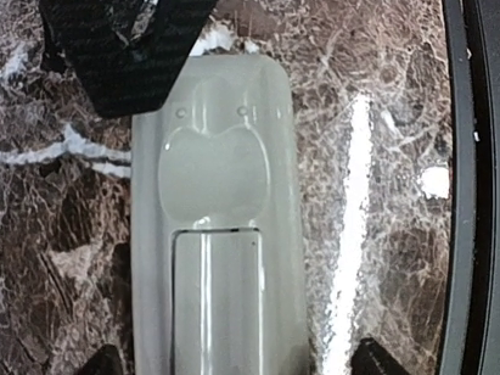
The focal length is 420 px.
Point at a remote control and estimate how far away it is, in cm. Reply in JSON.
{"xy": [215, 251], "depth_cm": 10.4}
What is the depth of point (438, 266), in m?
0.13
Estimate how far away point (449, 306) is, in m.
0.12
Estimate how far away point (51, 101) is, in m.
0.14
